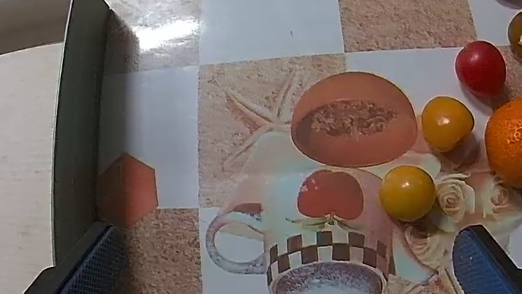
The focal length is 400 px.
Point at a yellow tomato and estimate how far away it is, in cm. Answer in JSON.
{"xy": [448, 121], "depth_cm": 14.5}
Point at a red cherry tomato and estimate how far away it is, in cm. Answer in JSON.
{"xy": [480, 66], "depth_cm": 14.8}
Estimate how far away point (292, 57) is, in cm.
17.4
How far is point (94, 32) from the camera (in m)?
0.17
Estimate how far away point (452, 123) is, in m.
0.14
